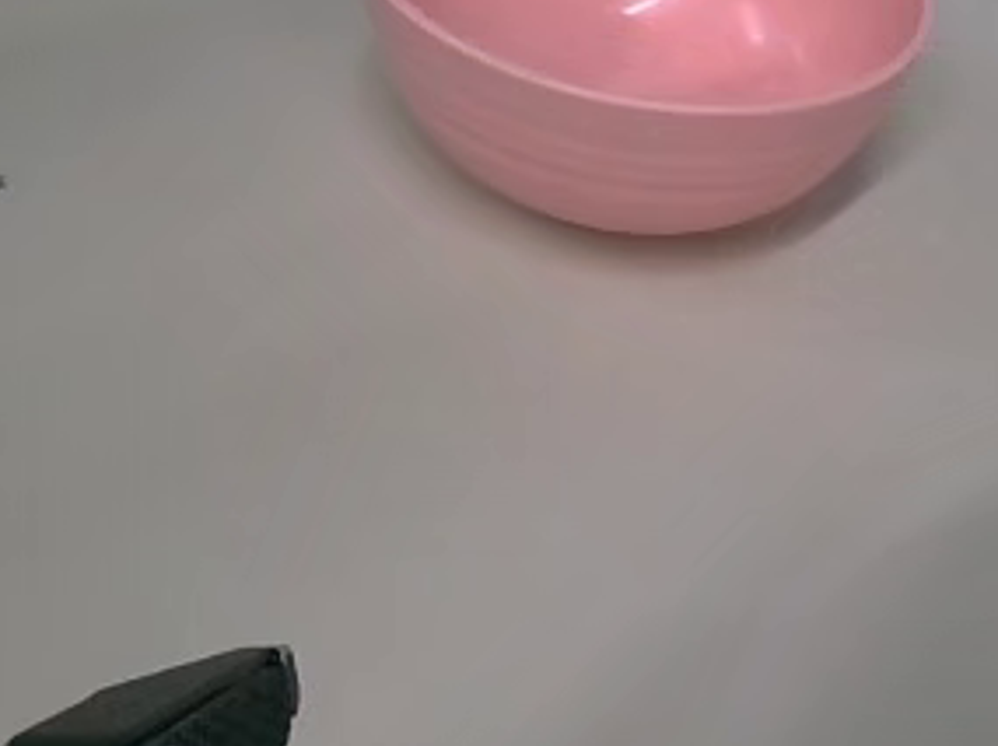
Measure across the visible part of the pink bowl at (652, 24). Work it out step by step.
Physical size ≈ 12.8 cm
Edges: (376, 24), (926, 24)
Size in pixels = 926 - 376 = 550 px
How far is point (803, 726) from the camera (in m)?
0.25
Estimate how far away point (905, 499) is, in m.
0.29
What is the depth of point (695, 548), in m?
0.28
